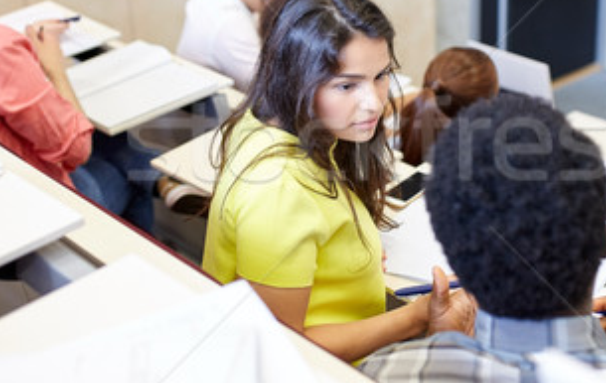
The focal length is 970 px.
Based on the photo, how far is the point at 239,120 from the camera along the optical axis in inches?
72.8

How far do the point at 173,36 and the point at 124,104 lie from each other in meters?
1.47

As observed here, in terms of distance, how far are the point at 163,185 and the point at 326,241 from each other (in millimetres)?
1426

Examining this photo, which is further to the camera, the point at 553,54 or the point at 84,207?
the point at 553,54

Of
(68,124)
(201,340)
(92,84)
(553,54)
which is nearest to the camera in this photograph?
(201,340)

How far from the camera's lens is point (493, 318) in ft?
3.87

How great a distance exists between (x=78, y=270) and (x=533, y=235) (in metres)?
0.56

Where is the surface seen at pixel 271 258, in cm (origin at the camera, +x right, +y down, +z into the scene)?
(-5, 11, 161)

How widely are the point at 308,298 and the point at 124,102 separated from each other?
1.53 m

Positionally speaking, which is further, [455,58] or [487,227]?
[455,58]

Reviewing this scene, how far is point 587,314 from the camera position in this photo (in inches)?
46.1

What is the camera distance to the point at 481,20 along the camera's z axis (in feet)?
17.6

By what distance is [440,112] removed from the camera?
9.09 ft

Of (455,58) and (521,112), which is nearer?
(521,112)

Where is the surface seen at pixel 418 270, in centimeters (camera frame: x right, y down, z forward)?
(25, 18, 214)

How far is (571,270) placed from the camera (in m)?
1.11

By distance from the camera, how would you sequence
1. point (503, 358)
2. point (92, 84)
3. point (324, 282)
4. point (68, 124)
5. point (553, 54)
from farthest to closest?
1. point (553, 54)
2. point (92, 84)
3. point (68, 124)
4. point (324, 282)
5. point (503, 358)

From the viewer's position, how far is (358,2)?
1.77m

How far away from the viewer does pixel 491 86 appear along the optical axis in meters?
2.79

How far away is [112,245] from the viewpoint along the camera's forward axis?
125 centimetres

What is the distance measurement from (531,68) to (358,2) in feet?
6.75

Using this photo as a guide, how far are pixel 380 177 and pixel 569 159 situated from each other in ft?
2.99

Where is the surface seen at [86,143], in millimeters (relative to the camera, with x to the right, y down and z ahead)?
(-553, -124, 2570)
